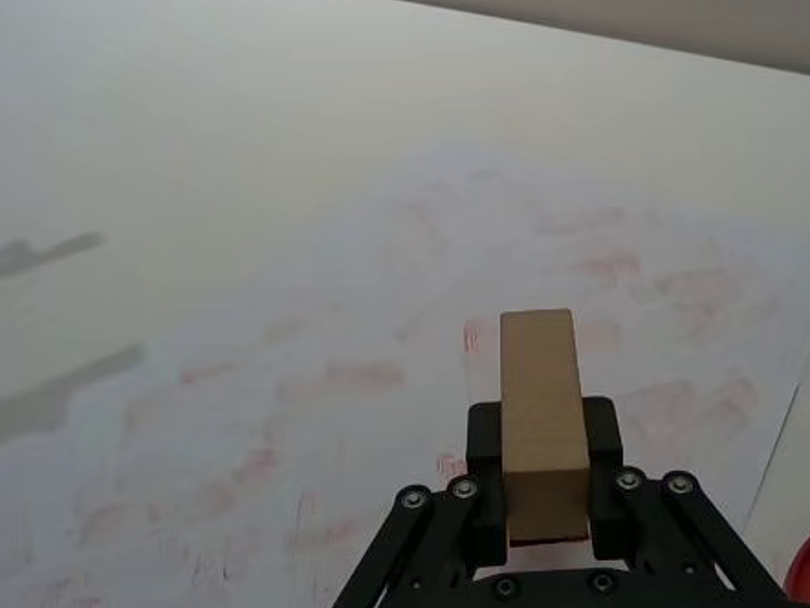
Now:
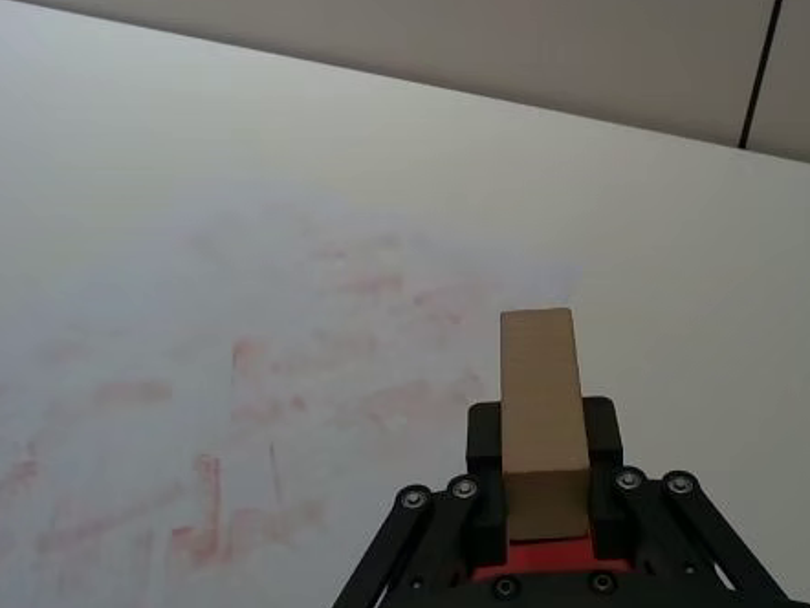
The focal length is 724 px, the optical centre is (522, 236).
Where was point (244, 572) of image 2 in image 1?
hidden
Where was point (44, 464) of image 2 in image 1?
[282, 451]
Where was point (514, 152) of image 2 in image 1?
[743, 119]
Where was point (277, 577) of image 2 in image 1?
hidden
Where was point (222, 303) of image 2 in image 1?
[445, 281]
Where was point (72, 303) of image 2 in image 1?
[292, 275]
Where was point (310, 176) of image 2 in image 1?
[521, 144]
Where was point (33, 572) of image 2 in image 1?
[284, 574]
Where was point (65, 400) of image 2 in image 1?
[295, 381]
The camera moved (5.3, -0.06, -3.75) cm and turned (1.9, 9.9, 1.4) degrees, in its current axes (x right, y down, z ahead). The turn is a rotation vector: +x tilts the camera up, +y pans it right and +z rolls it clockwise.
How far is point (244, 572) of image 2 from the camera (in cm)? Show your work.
Match in image 1: hidden, so can't triangulate
Estimated depth ≈ 22.4 cm
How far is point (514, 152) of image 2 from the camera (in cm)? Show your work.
Match in image 1: (743, 119)
Lens distortion: small
Without the rotation = (743, 119) rotated by (-1.9, -9.9, -1.4) degrees = (609, 144)
Shift in x = 609 − 514 = 95 px
Pixels from centre = 609 − 522 = 87 px
Depth = (focal length × move right − pixels from centre × move ahead) ÷ shift = (724 × 5.3 − 87 × (-3.75)) ÷ 95 = (3837.2 − (-326.25)) ÷ 95 = 4163.45 ÷ 95 = 43.8 cm
